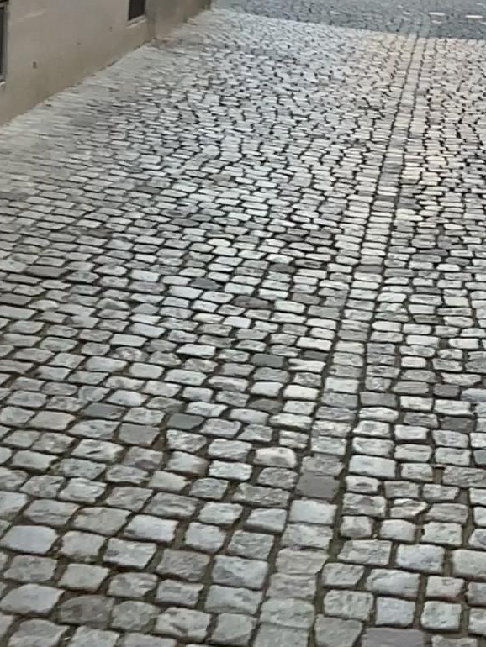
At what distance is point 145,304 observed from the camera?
3933 mm

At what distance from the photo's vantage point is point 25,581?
2.45 metres

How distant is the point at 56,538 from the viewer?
2610 mm

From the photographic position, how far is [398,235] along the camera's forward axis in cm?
482

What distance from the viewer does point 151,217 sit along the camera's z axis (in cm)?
475

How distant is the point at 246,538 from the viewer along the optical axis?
106 inches

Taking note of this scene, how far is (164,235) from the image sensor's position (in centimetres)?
457

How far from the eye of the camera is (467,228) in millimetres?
4940

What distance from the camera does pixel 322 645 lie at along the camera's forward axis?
2.34 meters
